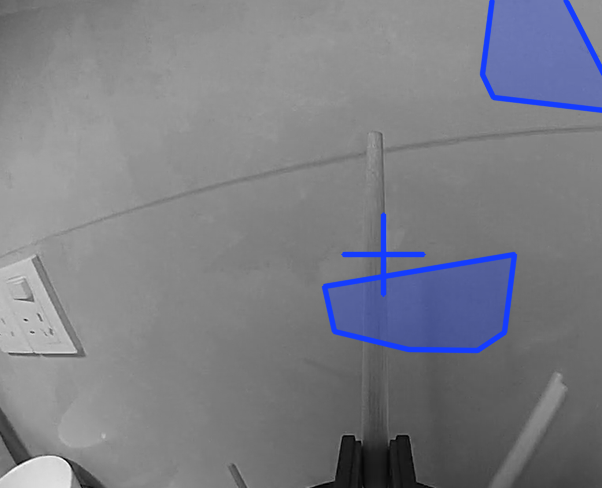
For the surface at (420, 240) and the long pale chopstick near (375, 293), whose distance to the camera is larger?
the surface at (420, 240)

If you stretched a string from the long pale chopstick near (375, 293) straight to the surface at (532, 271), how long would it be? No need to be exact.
~85 mm

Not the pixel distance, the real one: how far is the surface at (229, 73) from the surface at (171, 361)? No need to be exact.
~191 mm

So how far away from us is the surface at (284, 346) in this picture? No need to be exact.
~256 mm

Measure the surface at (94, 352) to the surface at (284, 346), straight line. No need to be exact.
~186 mm

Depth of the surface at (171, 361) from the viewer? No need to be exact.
~310 mm

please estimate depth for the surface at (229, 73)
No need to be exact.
~207 mm

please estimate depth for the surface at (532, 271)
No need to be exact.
~179 mm

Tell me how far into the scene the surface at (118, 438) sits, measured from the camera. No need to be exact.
~403 mm

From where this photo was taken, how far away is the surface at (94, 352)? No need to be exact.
~354 mm

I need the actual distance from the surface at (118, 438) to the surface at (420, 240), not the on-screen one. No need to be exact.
~350 mm

